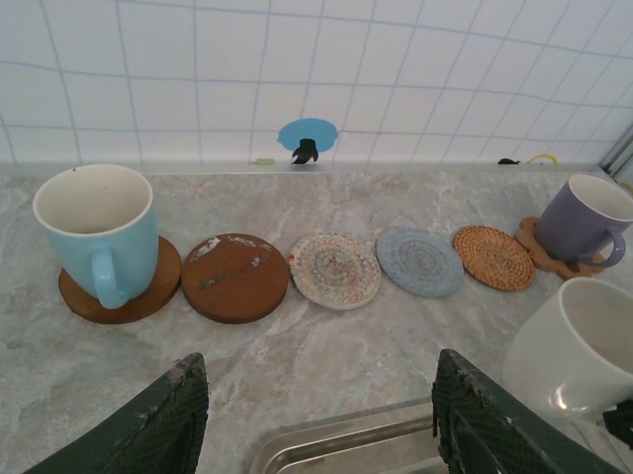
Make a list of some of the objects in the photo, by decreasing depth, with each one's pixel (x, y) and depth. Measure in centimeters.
- brown wooden coaster: [542, 261]; 50.4 cm
- brown wooden coaster: [494, 258]; 49.5 cm
- gray-blue round coaster: [423, 265]; 46.3 cm
- purple mug: [587, 213]; 45.6 cm
- woven wicker coaster: [332, 271]; 43.1 cm
- brown wooden coaster: [229, 278]; 39.3 cm
- brown wooden coaster: [163, 285]; 37.4 cm
- light blue mug: [100, 221]; 34.6 cm
- metal tray: [400, 439]; 32.4 cm

